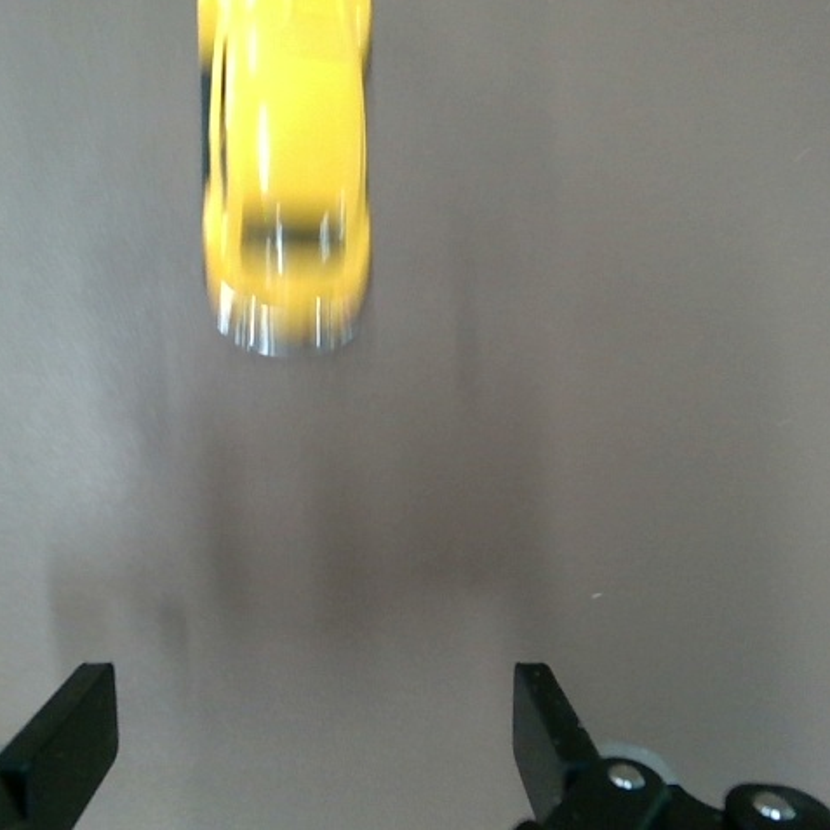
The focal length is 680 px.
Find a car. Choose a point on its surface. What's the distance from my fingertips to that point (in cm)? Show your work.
Where the fingertips would meet: at (316, 675), depth ≈ 16.4 cm
Car: at (286, 169), depth ≈ 16.7 cm
Ahead = object depth - fingertip depth = 16.7 - 16.4 = 0.3 cm
Right of the fingertips ≈ -0.8 cm
Down from the fingertips ≈ -12.4 cm
Total distance = √(ahead² + right² + down²) = √(0.3² + (-0.8)² + (-12.4)²) = 12.4 cm
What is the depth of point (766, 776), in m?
0.248
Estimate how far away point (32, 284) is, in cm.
18.9
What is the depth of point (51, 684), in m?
0.194
